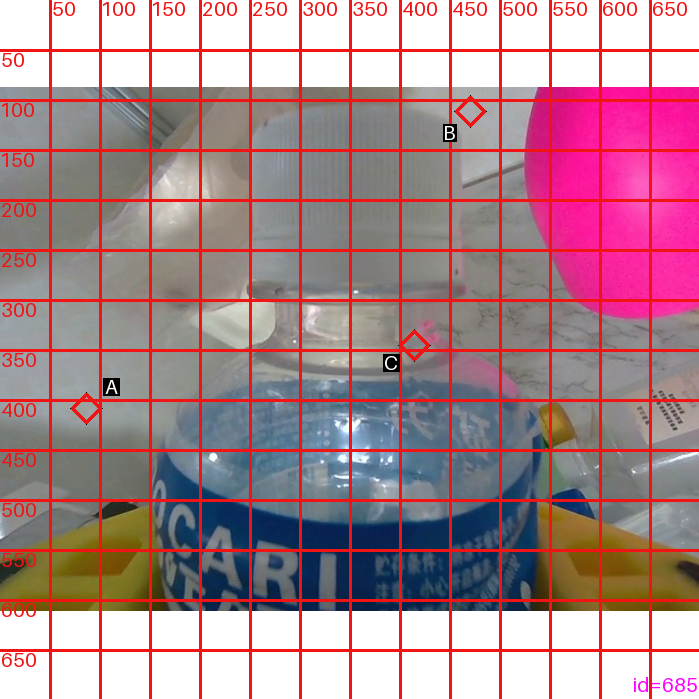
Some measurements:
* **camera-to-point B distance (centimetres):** 49
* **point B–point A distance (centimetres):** 65
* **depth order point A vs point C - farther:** point A
